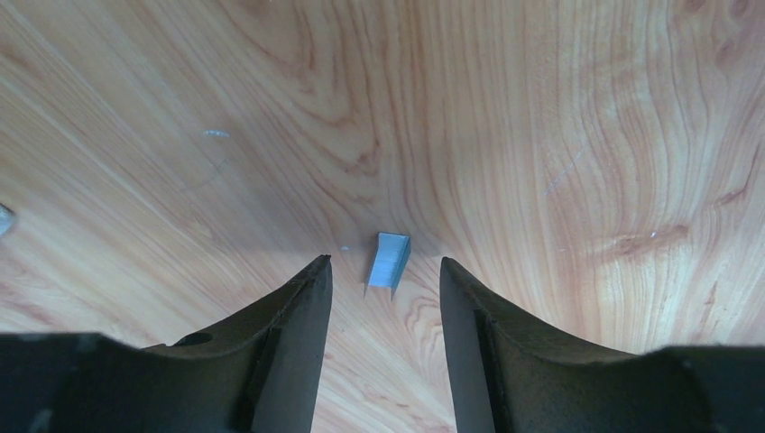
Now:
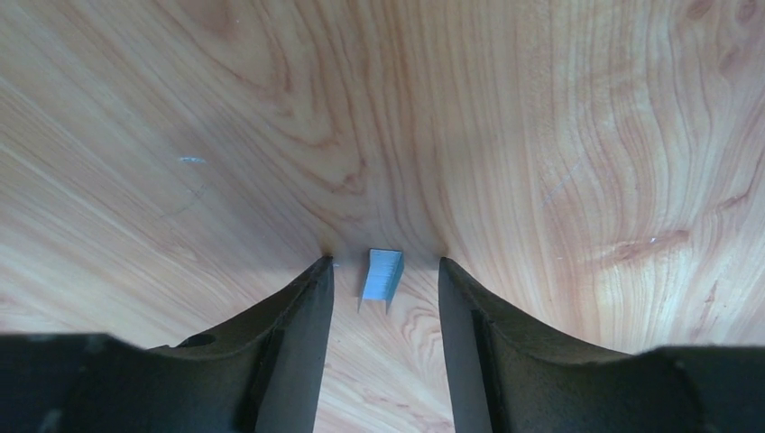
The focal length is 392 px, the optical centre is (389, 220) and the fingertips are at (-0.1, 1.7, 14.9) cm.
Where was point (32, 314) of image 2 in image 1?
[50, 287]
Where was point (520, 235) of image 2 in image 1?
[523, 224]
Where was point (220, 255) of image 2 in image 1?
[234, 233]
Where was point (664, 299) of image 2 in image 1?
[664, 298]
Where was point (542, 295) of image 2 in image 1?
[544, 289]
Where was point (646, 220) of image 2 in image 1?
[646, 213]
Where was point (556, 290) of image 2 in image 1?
[558, 284]
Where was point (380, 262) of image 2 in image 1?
[388, 246]
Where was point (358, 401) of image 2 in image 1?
[358, 399]
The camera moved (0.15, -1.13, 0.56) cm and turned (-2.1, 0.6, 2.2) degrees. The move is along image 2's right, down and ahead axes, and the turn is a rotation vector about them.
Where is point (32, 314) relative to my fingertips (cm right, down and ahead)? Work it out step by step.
In image 1: (50, 287)
Lens distortion: small
With the camera's turn undone = (50, 287) rotated by (2.1, -0.6, -2.2) degrees = (47, 286)
Shift in y = 286 - 314 = -28 px
Pixels from centre = 286 - 220 = 66 px
Depth = (focal length · move down - pixels from centre · move ahead) / shift = (392 · (-1.13) - 66 · 0.56) / (-28) = (-442.96 - 36.96) / (-28) = -479.92 / (-28) = 17.1 cm
Right of the camera ≈ -15.8 cm
Down from the camera ≈ 4.2 cm
From the fingertips = (right, down, depth) - fingertips = (-15.8, 4.2, 17.1) - (-0.1, 1.7, 14.9) = (-15.7, 2.5, 2.2) cm
Is that point where the fingertips would close? no
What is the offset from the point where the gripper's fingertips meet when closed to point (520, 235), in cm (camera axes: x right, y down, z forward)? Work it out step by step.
In image 1: (523, 224)
Lens distortion: small
With the camera's turn undone = (523, 224) rotated by (2.1, -0.6, -2.2) degrees = (518, 205)
Shift in y = 205 - 235 = -30 px
Pixels from centre = 205 - 220 = -15 px
Depth = (focal length · move down - pixels from centre · move ahead) / shift = (392 · (-1.13) - (-15) · 0.56) / (-30) = (-442.96 - (-8.4)) / (-30) = -434.56 / (-30) = 14.5 cm
Right of the camera = (x - centre x) · depth / focal length = (520 - 389) · 14.5 / 392 = 4.8 cm
Down from the camera = (y - centre y) · depth / focal length = (235 - 220) · 14.5 / 392 = 0.6 cm
From the fingertips = (right, down, depth) - fingertips = (4.8, 0.6, 14.5) - (-0.1, 1.7, 14.9) = (4.9, -1.1, -0.4) cm
Is that point where the fingertips would close? maybe
